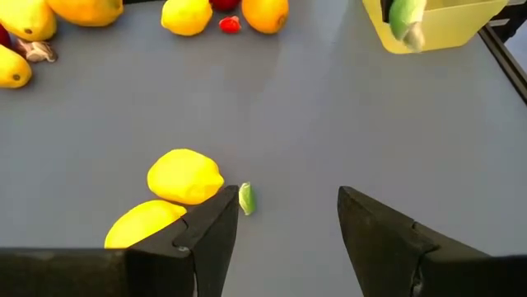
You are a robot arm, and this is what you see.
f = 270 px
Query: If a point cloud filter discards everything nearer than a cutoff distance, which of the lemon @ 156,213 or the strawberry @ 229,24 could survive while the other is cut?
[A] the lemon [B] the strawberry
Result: [B] the strawberry
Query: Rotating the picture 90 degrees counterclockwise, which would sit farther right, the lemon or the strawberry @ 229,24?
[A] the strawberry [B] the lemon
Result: [B] the lemon
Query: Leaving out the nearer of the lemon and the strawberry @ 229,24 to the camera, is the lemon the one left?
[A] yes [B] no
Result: [B] no
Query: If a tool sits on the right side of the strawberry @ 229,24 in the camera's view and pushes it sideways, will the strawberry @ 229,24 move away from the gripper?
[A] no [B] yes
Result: [B] yes
